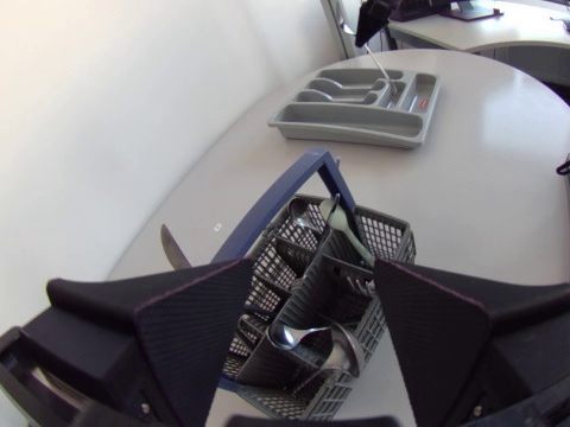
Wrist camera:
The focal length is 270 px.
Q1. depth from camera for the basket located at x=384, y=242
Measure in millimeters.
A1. about 294 mm

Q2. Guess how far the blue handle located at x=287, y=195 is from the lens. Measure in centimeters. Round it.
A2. about 20 cm

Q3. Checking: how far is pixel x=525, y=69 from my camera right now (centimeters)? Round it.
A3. about 117 cm

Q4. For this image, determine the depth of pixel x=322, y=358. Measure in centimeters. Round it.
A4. about 23 cm

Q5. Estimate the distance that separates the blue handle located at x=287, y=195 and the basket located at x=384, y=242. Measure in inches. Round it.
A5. about 6 in

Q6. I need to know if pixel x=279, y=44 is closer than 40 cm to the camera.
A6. nope

